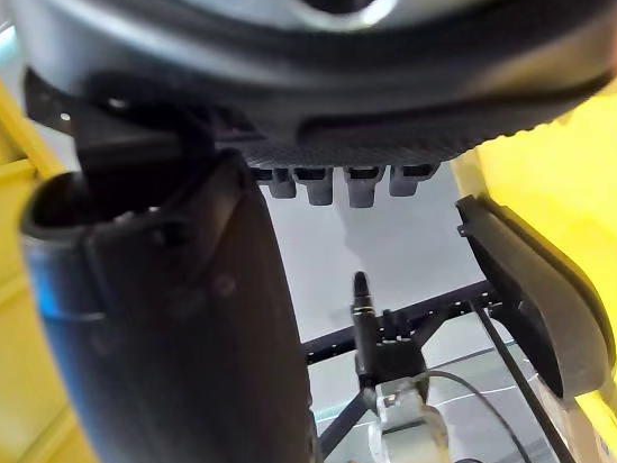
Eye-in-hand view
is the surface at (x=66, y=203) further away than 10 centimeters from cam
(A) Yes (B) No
B

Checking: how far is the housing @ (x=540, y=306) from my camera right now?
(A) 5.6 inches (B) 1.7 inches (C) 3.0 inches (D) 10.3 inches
D

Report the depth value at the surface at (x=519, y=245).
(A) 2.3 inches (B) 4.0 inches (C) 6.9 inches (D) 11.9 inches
D

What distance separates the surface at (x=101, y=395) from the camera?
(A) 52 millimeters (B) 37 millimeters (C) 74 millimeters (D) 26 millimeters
A

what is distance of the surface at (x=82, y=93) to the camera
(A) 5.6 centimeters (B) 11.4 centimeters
A

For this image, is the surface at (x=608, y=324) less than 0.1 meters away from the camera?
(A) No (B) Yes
A

